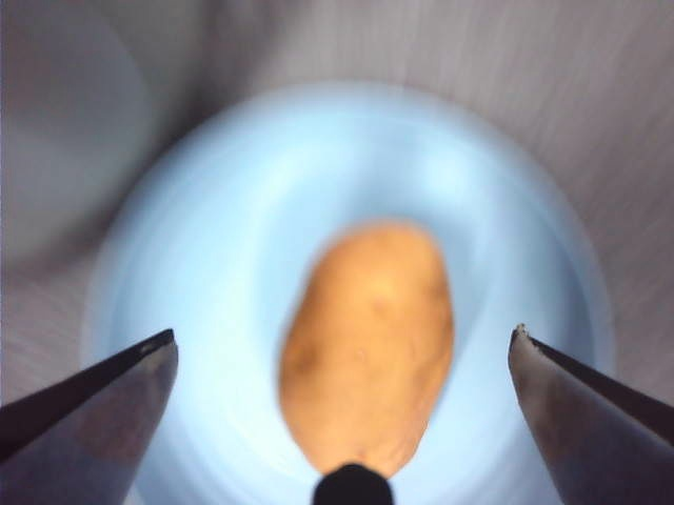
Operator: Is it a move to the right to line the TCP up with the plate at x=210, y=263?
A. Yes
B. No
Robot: B. No
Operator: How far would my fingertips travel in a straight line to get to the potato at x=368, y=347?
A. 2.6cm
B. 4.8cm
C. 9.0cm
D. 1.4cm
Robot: A. 2.6cm
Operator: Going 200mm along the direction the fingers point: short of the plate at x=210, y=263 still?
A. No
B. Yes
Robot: A. No
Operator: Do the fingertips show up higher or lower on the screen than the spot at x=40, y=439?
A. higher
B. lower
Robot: A. higher
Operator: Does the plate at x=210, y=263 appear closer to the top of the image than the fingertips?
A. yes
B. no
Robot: A. yes
